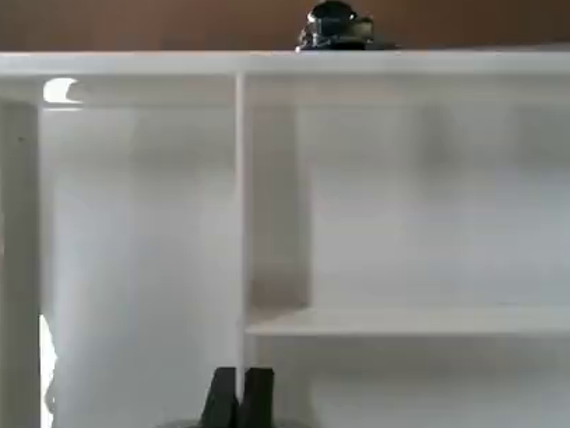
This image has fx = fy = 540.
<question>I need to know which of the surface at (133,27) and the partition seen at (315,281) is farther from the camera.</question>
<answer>surface at (133,27)</answer>
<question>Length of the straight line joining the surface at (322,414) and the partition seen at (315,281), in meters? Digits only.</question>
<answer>0.042</answer>
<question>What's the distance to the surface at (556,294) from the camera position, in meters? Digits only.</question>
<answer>0.172</answer>
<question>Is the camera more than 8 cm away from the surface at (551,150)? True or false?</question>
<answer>true</answer>
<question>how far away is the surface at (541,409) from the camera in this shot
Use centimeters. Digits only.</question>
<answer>17.1</answer>
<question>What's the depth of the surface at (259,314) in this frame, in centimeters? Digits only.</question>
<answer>16.9</answer>
